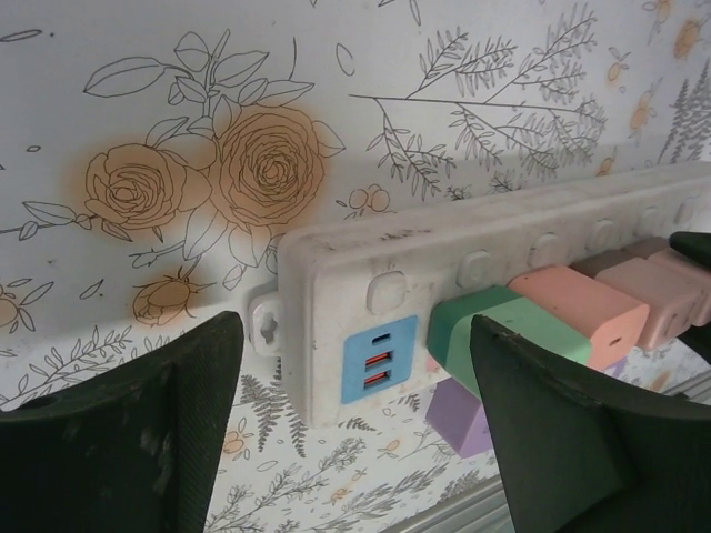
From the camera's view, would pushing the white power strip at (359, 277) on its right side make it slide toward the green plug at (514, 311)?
No.

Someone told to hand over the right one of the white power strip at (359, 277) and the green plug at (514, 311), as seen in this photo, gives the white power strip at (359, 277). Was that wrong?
Yes.

